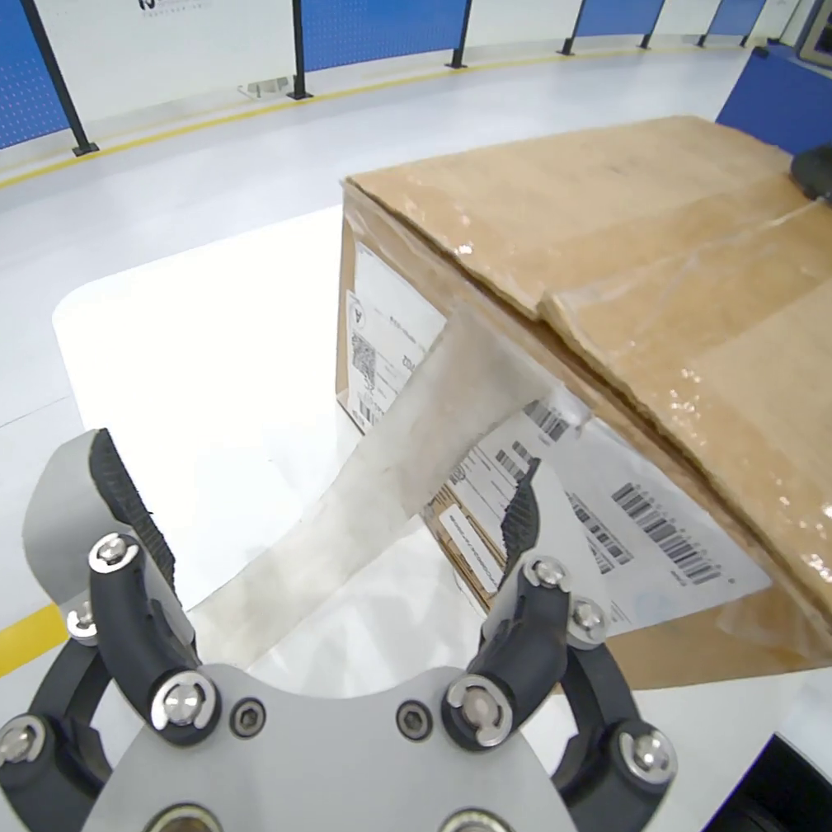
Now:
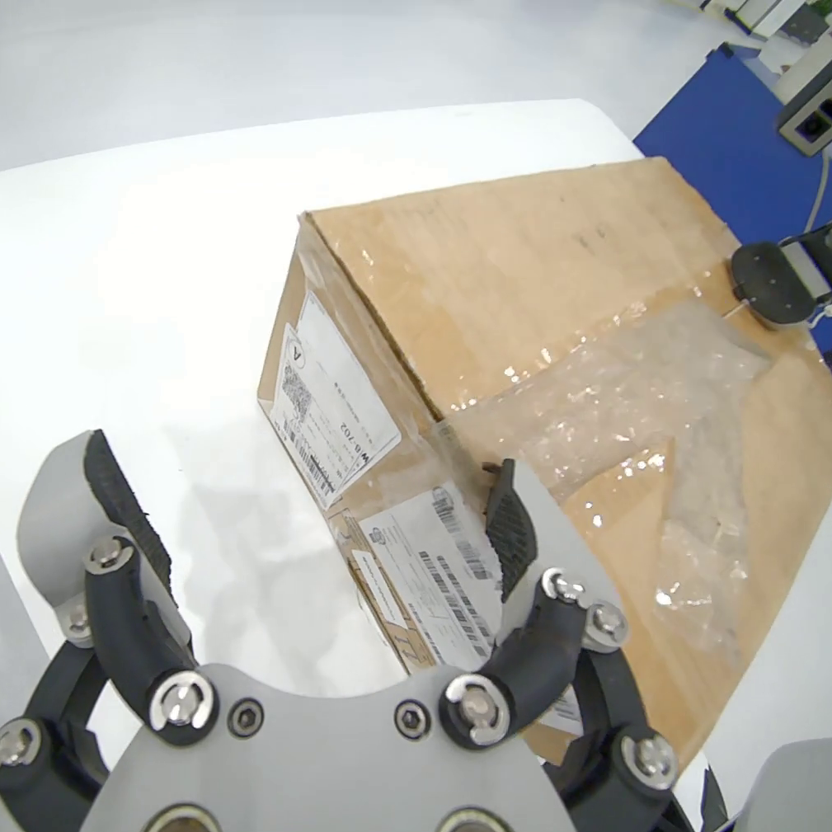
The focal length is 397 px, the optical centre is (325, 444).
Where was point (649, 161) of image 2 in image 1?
[676, 117]
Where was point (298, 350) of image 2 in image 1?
[358, 311]
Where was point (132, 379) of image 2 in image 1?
[229, 392]
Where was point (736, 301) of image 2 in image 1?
[809, 200]
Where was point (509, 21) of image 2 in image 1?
[549, 108]
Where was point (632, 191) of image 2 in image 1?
[661, 136]
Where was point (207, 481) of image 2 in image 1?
[293, 468]
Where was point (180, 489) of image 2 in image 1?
[270, 475]
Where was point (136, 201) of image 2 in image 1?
[232, 270]
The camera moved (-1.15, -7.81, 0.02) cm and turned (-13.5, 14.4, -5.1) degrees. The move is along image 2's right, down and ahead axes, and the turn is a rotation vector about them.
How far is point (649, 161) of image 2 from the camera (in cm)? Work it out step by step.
Match in image 1: (676, 117)
Lens distortion: too large to triangulate
Depth ≈ 25.4 cm
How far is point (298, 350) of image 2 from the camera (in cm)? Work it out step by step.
Match in image 1: (358, 311)
Lens distortion: small
Corrected for the turn = (358, 311) rotated by (13.5, -14.4, 5.1) degrees = (273, 193)
Parallax in y = 193 - 350 = -157 px
Pixels from centre = 193 - 444 = -251 px
Depth = (focal length · move down - pixels from centre · move ahead) / parallax = (397 · (-7.81) - (-251) · 0.02) / (-157) = (-3100.57 - (-5.02)) / (-157) = -3095.55 / (-157) = 19.7 cm
